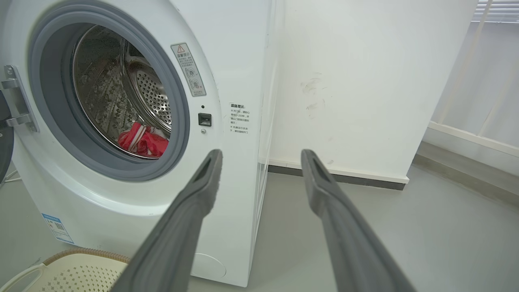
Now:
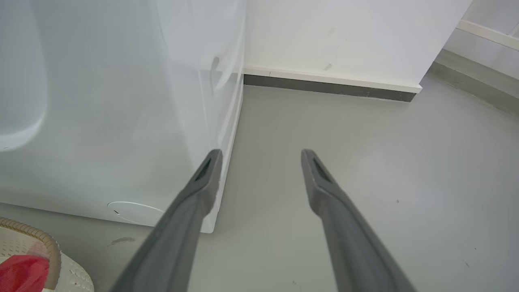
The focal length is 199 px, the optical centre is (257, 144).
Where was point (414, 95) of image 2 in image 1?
[404, 185]
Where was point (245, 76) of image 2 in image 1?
[269, 166]
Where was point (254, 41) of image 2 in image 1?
[276, 143]
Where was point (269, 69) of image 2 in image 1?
[287, 162]
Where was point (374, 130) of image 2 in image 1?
[372, 213]
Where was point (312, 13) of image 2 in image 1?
[316, 129]
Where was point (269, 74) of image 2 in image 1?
[287, 165]
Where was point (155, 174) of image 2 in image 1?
[229, 233]
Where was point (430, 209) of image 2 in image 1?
[420, 281]
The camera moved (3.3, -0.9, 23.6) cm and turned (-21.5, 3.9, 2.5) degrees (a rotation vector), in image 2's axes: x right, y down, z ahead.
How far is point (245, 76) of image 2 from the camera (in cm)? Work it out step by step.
In image 1: (269, 166)
Lens distortion: small
With the camera's turn undone = (269, 166) rotated by (21.5, -3.9, -2.5) degrees = (255, 90)
Parallax in y = 90 - 76 = 14 px
Pixels from centre = 90 - 144 = -54 px
Depth = (focal length · move down - pixels from centre · move ahead) / parallax = (199 · (-0.9) - (-54) · 23.6) / 14 = (-179.1 - (-1274.4)) / 14 = 1095.3 / 14 = 78.2 cm
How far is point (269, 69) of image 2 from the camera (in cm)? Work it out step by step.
In image 1: (287, 162)
Lens distortion: small
With the camera's turn undone = (287, 162) rotated by (21.5, -3.9, -2.5) degrees = (273, 85)
Parallax in y = 85 - 69 = 16 px
Pixels from centre = 85 - 144 = -59 px
Depth = (focal length · move down - pixels from centre · move ahead) / parallax = (199 · (-0.9) - (-59) · 23.6) / 16 = (-179.1 - (-1392.4)) / 16 = 1213.3 / 16 = 75.8 cm
